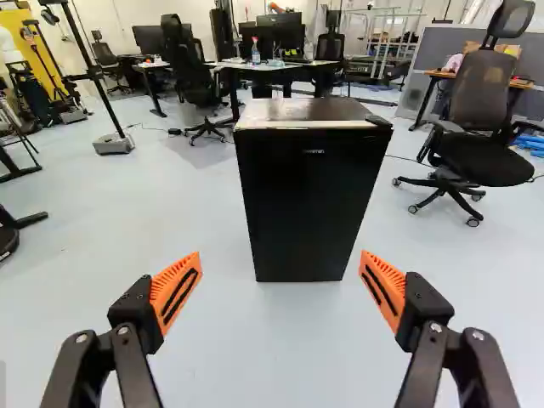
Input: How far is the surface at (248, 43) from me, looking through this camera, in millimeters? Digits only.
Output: 2128
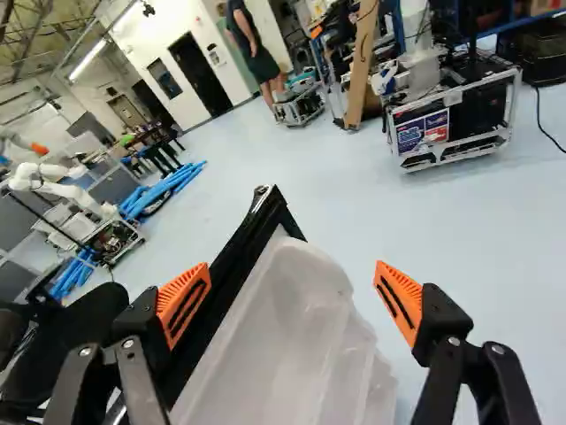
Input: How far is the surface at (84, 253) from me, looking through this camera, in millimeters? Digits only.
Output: 2408
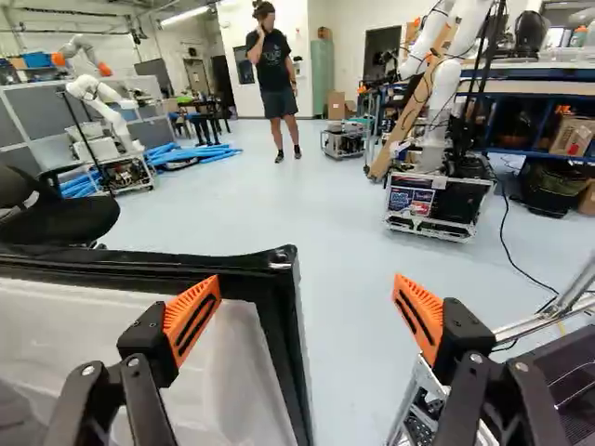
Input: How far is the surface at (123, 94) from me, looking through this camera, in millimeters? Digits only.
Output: 2743
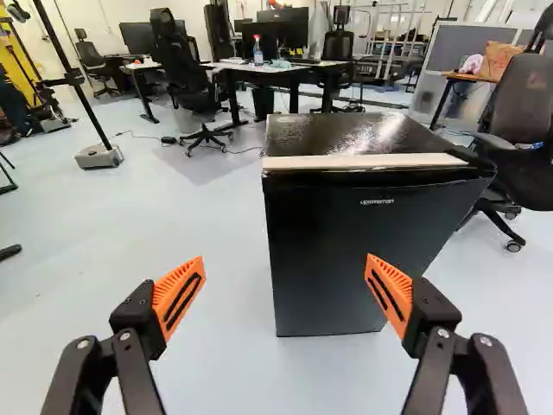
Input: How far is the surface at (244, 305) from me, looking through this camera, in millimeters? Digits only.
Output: 1018
